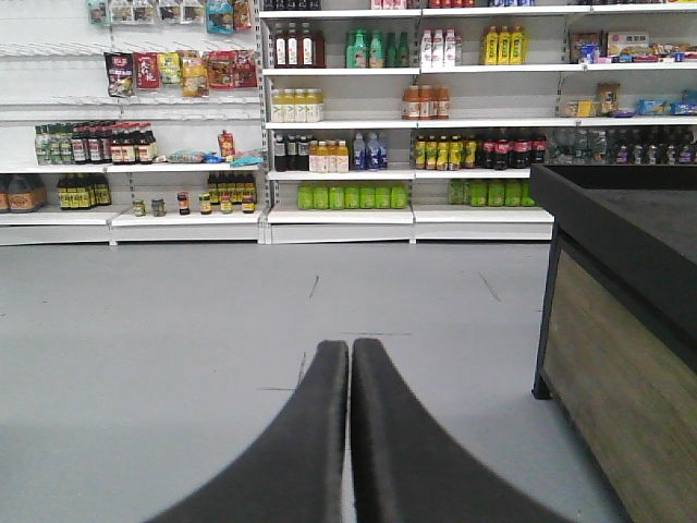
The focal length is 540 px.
Which has the larger depth value, pixel x=441, y=174 or pixel x=134, y=338? pixel x=441, y=174
Please determine whether pixel x=349, y=77 is closer to the camera than pixel x=56, y=270. no
Find the distance between pixel x=205, y=177 and the camera. Use feet. Roughly is fine. Just the number. 12
Pixel x=288, y=177 — depth in feet? Roughly is fine. Just the number. 11
Pixel x=286, y=185 is less than 6.5 ft from camera, true? no
